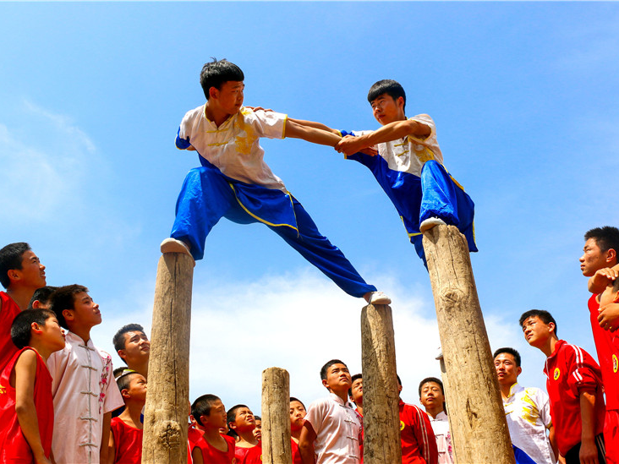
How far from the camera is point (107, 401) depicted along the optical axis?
5.49 metres

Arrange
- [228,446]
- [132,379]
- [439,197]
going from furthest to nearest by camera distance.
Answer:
[228,446]
[132,379]
[439,197]

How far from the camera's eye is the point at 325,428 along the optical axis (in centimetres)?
756

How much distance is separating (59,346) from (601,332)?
459 centimetres

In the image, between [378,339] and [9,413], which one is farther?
[378,339]

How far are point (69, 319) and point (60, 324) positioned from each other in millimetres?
116

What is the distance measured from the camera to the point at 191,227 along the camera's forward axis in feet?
18.4

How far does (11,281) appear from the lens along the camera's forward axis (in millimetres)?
6082

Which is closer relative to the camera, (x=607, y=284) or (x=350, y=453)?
(x=607, y=284)

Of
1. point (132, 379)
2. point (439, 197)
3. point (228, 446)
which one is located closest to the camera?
point (439, 197)

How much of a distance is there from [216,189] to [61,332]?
77.2 inches

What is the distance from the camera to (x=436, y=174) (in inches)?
233

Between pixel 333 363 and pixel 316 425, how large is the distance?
1.03 metres

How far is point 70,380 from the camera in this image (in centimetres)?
516

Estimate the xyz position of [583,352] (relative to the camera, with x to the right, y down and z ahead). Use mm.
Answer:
(2726, 1192, 6066)

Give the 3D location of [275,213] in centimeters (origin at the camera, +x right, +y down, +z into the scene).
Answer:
(-36, -20, 645)

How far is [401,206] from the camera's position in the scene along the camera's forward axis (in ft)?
21.2

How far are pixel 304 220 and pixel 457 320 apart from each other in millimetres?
2376

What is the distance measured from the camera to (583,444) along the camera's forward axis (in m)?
5.54

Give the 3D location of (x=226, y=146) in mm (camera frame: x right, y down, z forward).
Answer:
(-853, -875, 6254)

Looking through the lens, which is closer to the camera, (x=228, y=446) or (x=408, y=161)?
(x=408, y=161)

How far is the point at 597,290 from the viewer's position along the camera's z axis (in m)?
5.50

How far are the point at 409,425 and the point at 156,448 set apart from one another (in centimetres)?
371
